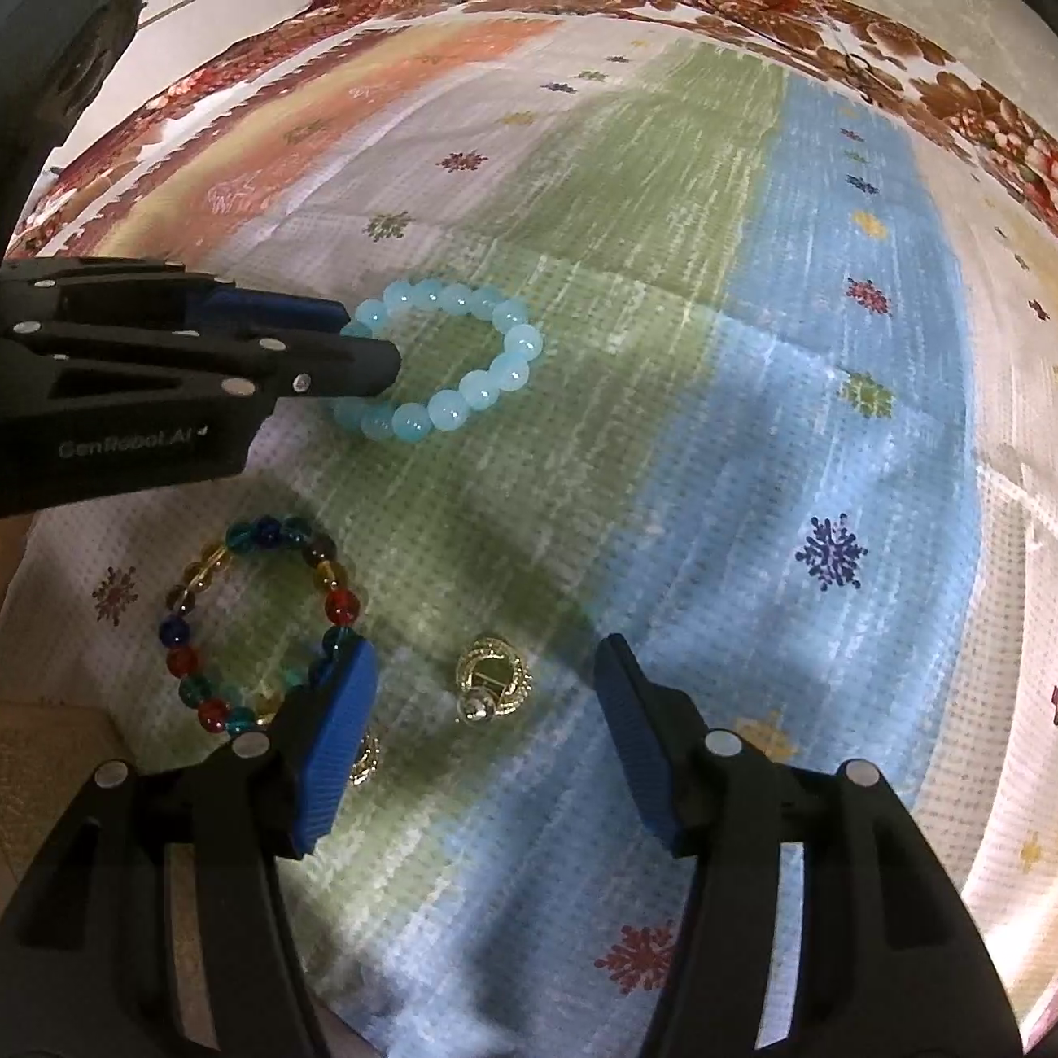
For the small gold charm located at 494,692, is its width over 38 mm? Nope.
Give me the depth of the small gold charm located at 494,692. 11.5 cm.
